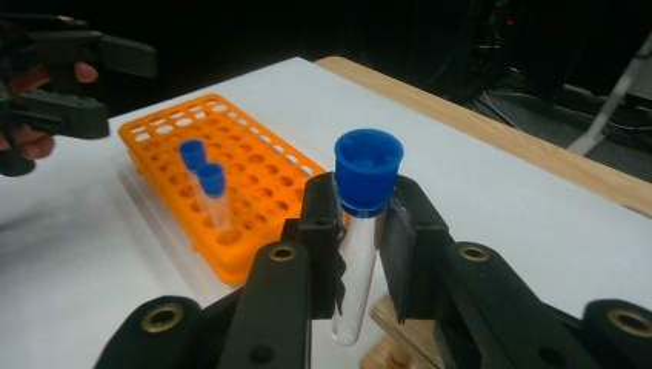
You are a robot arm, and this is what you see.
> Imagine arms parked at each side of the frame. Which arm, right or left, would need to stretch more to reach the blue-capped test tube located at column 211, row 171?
right
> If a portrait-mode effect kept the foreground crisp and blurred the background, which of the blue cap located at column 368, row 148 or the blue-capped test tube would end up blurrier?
the blue-capped test tube
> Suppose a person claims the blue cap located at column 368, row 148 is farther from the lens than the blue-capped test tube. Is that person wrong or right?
wrong
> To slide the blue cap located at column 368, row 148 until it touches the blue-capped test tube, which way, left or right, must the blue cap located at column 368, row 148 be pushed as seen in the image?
left
